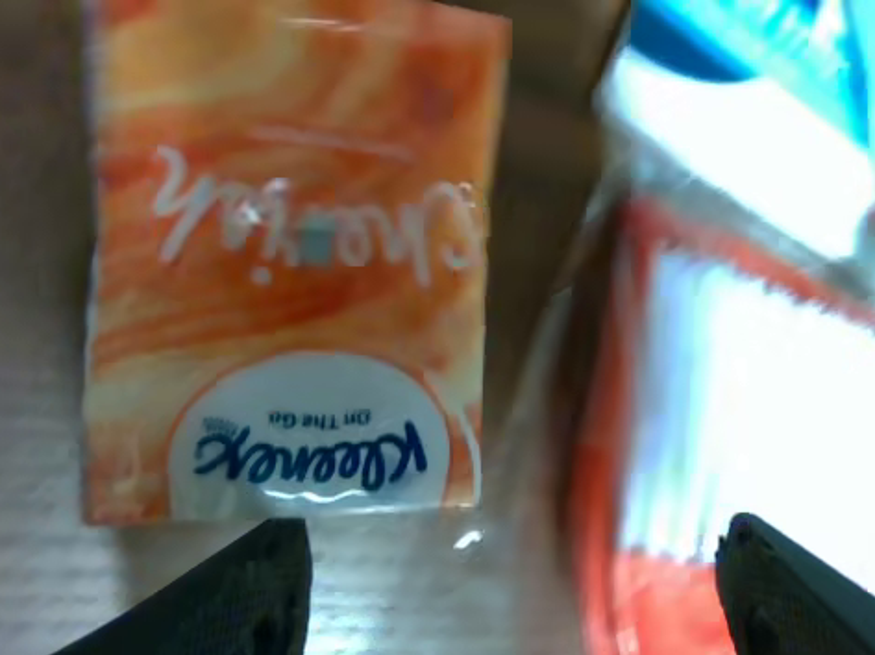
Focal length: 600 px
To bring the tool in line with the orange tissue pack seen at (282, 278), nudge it left.
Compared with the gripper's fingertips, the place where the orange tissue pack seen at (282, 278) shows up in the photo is higher.
